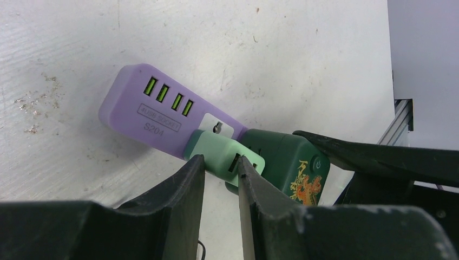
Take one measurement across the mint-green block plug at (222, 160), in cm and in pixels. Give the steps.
True span ≈ 2.5 cm
Endpoints: (215, 175), (234, 140)
Apparent span = √((234 − 215)² + (175 − 140)²) = 40 px
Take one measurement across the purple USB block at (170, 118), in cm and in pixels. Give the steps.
True span ≈ 4.8 cm
Endpoints: (153, 147), (189, 90)
Apparent span = √((189 − 153)² + (147 − 90)²) = 67 px
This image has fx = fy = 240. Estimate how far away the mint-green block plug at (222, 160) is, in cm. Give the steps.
Distance = focal length × true span ÷ apparent span = 240 × 2.5 ÷ 40 = 15.0 cm
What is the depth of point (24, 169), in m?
0.144
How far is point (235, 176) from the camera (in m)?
0.153
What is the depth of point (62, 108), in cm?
15.1
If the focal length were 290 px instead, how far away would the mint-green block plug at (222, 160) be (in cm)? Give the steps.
Distance = focal length × true span ÷ apparent span = 290 × 2.5 ÷ 40 = 18.1 cm
